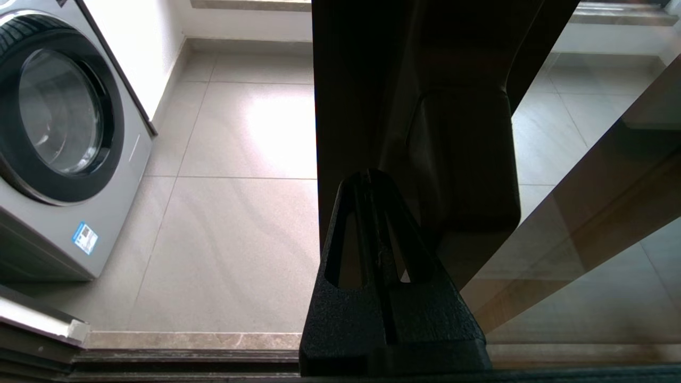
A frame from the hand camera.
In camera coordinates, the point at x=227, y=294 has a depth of 114.9 centimeters.
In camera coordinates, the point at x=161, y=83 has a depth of 152.3 centimeters.
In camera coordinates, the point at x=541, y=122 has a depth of 161.0 centimeters.
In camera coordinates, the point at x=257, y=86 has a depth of 162.8 centimeters.
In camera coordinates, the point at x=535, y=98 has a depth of 169.3 centimeters.
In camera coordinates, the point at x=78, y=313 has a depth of 113.2 centimeters.
